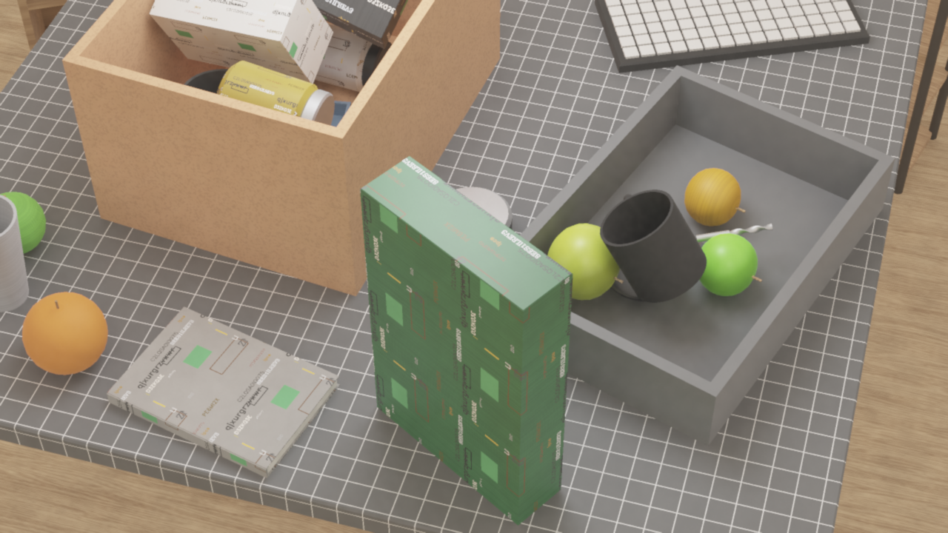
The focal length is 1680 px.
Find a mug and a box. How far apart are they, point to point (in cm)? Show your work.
Mug: pixel (658, 253), depth ≈ 159.4 cm
Box: pixel (248, 32), depth ≈ 169.1 cm
Difference in the image plane ≈ 45.9 cm
Depth difference = 169.1 − 159.4 = 9.7 cm
Total distance = √(difference in the image plane² + depth difference²) = √(45.9² + 9.7²) = 46.9 cm
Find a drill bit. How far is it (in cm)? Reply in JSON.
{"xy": [735, 232], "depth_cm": 170.9}
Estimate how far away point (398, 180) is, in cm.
140.5
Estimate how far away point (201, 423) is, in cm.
158.9
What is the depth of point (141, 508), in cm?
255.3
